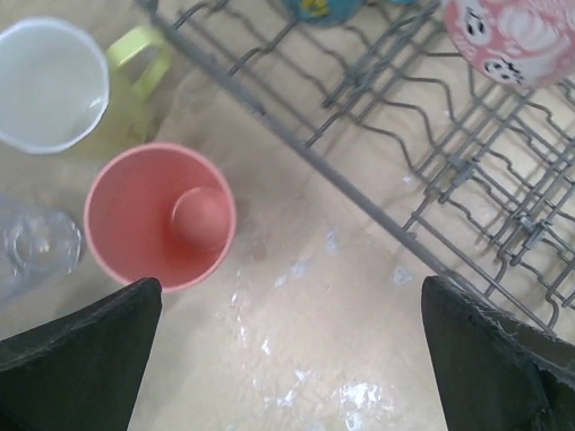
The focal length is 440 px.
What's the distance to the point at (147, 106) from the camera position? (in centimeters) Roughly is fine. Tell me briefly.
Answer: Close to 36 cm.
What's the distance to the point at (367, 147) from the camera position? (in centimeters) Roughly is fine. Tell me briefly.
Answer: About 39 cm from the camera.
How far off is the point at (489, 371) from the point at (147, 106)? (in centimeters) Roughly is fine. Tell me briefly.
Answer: Best guess: 34 cm.
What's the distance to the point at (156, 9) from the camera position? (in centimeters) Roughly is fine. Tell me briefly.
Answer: Roughly 38 cm from the viewpoint.
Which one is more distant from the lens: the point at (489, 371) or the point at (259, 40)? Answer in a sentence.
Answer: That would be the point at (259, 40).
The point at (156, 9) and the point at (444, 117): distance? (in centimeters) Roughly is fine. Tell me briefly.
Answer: Straight line: 27 cm.
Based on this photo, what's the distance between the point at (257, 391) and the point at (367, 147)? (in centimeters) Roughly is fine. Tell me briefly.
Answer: 23 cm
